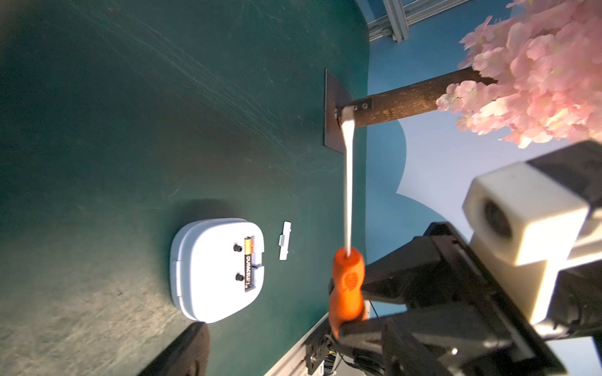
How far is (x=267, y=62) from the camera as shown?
28.5 cm

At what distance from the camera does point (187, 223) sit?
208 mm

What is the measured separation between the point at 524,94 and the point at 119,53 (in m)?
0.428

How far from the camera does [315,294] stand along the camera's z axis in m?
0.414

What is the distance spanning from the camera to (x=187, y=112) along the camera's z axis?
0.666 feet

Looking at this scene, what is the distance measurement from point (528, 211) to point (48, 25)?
0.277 meters

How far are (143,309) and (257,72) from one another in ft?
0.889

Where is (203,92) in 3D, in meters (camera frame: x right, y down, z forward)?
(-0.096, -0.105, 0.215)

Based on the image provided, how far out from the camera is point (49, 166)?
13.5 centimetres

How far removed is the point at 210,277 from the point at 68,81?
16.5 centimetres

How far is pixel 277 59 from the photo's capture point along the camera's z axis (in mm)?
299

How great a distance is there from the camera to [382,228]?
2.135 ft

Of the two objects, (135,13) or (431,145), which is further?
(431,145)

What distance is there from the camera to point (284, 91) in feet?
1.031

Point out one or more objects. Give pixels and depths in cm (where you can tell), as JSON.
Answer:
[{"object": "screwdriver", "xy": [346, 286]}, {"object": "small pale cover", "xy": [284, 240], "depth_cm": 32.8}, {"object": "battery", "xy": [249, 264], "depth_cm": 22.4}]

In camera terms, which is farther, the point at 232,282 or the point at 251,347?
the point at 251,347

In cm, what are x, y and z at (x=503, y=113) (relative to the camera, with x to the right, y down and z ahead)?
(27.4, -11.1, 27.9)

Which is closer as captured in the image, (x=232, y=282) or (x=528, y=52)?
(x=232, y=282)
